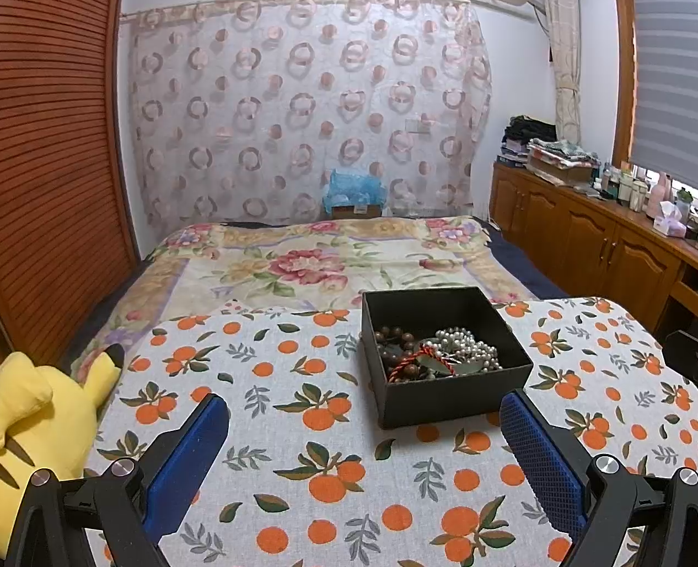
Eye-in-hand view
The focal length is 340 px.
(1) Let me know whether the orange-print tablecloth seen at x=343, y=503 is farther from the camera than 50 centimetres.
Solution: no
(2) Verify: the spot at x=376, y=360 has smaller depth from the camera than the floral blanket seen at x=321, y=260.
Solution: yes
